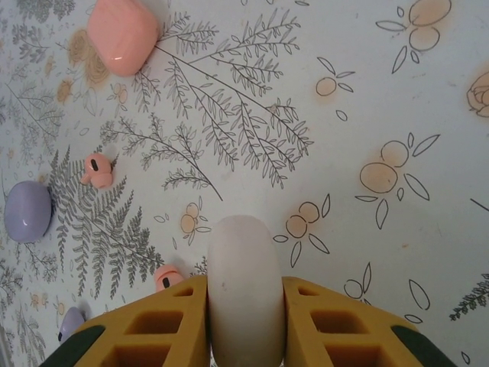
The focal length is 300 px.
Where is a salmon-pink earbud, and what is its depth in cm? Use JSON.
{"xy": [97, 166], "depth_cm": 19.2}
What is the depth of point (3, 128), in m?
0.32
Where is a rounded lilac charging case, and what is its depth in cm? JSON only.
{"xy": [27, 206], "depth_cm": 22.9}
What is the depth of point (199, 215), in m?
0.15
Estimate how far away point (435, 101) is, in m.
0.10
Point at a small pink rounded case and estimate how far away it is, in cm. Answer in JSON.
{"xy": [123, 30], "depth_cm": 17.6}
